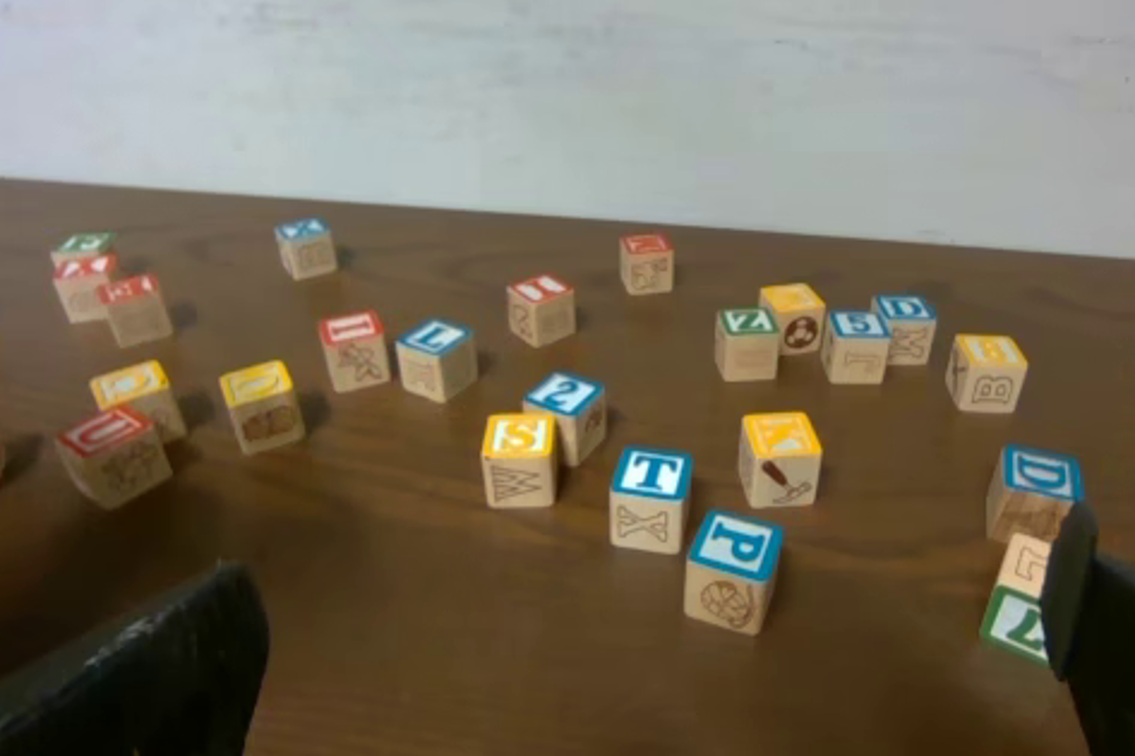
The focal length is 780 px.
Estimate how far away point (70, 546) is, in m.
0.323
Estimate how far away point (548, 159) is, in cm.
61.0
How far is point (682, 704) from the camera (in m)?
0.268
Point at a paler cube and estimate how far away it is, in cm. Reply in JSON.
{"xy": [649, 486], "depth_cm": 31.5}
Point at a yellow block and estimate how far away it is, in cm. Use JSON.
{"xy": [783, 438], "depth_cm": 34.7}
